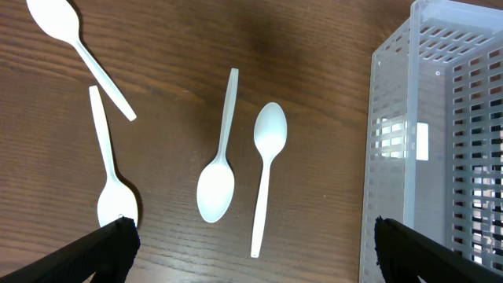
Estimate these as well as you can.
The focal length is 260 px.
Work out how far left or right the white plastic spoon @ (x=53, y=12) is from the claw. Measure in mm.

left by 214 millimeters

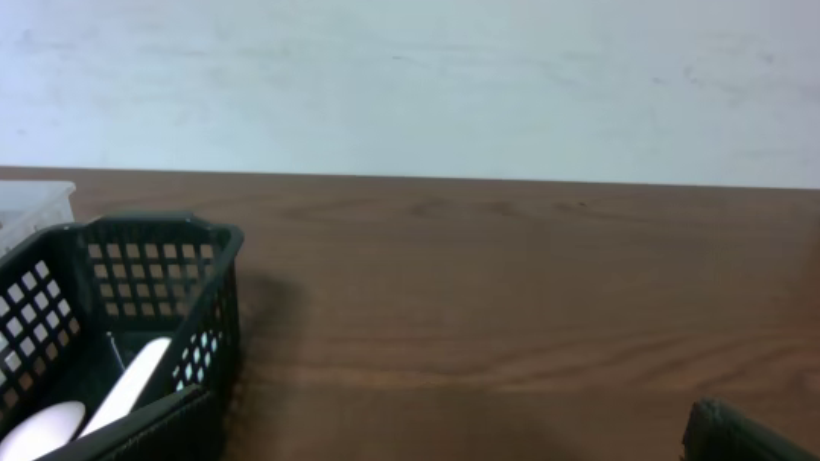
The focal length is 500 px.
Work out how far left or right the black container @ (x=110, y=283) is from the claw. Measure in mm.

left by 238 millimeters

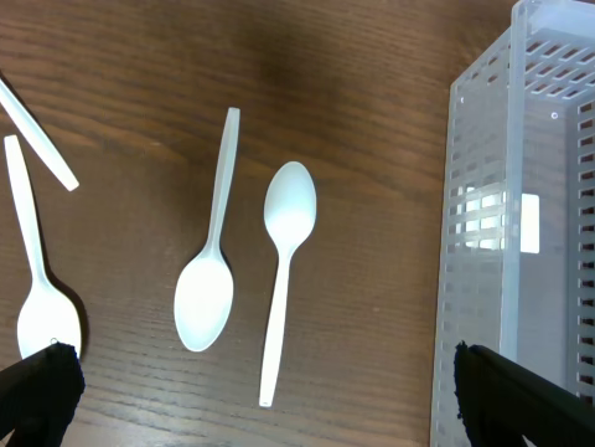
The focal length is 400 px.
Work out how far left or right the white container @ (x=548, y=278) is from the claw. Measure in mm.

right by 219 millimeters

